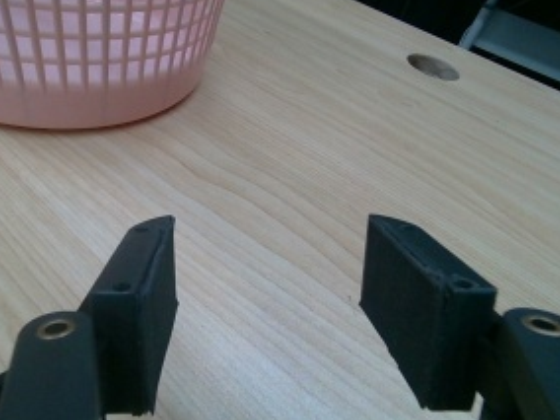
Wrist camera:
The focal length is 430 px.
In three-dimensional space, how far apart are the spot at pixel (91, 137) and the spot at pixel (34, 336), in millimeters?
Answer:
183
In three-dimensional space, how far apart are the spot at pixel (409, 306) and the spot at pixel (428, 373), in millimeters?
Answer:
12
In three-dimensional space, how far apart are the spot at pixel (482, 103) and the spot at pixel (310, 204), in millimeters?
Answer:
228
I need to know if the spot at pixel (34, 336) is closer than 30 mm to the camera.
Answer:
No
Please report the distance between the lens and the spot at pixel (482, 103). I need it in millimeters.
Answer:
377
